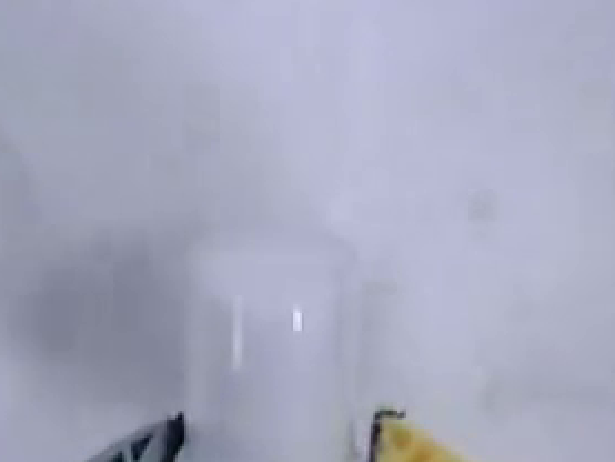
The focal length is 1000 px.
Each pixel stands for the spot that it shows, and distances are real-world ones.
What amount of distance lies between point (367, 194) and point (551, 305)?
0.031 meters

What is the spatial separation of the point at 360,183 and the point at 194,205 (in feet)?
0.076

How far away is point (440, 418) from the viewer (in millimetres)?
148

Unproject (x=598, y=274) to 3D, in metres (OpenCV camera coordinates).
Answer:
(0.041, 0.006, 0.142)

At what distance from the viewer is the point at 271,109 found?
13.6 centimetres

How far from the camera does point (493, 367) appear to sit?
14.6cm

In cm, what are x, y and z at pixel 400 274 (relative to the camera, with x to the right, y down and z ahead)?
(1.3, 0.6, 14.2)

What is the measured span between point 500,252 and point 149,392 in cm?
5.5

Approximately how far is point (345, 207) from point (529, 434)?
4.4cm

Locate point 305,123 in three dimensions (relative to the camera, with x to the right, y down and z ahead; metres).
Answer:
(0.000, -0.015, 0.137)

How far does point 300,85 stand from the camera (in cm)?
13.6

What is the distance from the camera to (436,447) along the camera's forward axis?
120mm

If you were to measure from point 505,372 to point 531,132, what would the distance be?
35 mm

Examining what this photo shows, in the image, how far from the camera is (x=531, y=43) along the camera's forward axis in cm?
13.5

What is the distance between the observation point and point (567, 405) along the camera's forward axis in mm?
147

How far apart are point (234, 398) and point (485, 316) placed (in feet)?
0.148

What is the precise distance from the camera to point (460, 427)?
5.83 inches

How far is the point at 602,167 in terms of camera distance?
13.9cm
